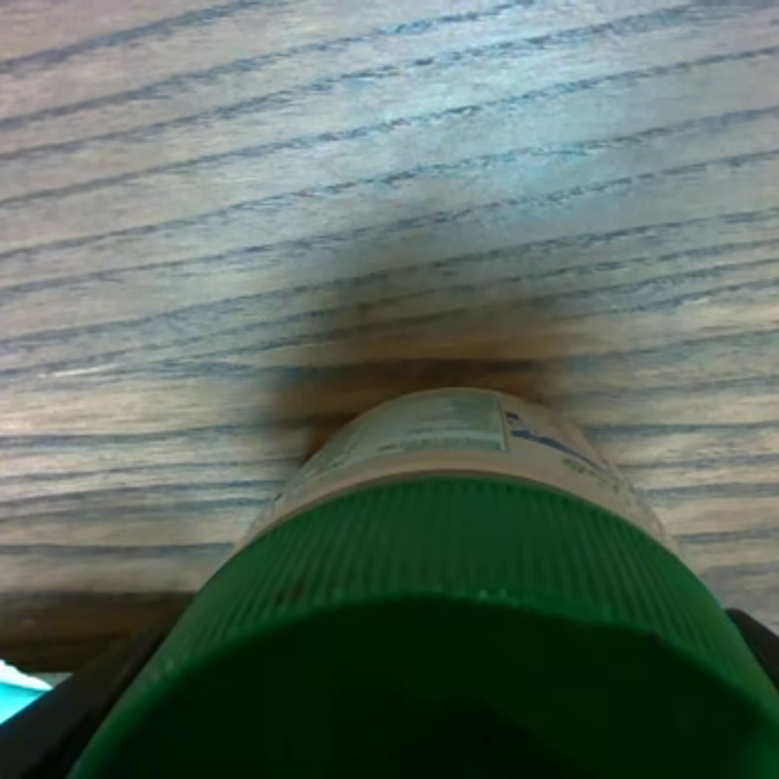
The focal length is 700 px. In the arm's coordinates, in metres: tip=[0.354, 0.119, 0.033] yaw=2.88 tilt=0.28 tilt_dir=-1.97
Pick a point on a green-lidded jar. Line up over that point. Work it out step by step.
Green-lidded jar: pixel (455, 624)
Where the gripper would land: (457, 536)
Offset right in the image ≈ -0.002 m
Offset up in the image ≈ 0.023 m (as if seen from straight overhead; perspective puts the point's pixel below the landing spot)
Image right, in the arm's axes = (cos(yaw), sin(yaw)) = (cos(2.88), sin(2.88)) = (-0.966, 0.259)
Image up, in the arm's axes = (-sin(yaw), cos(yaw)) = (-0.259, -0.966)
Move = offset right × image right + offset up × image up = -0.002 × (-0.966, 0.259) + 0.023 × (-0.259, -0.966) = (-0.004, -0.023) m
Target = tip + move = (0.354, 0.119) + (-0.004, -0.023) = (0.350, 0.096) m
Distance to move = √((-0.004)² + (-0.023)²) = 0.023 m
Already lined up (within 0.02 m)? 0.023 ≥ 0.02, so no
